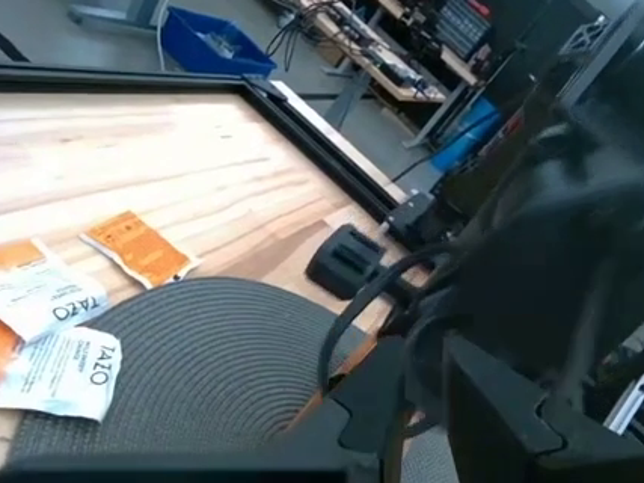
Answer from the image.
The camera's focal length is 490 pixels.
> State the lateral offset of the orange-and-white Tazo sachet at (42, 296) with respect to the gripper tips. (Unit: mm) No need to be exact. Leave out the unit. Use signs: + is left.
230
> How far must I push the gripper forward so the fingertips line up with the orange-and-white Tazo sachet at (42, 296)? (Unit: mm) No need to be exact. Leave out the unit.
193
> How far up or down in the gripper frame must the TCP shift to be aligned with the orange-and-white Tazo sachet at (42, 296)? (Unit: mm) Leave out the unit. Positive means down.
64
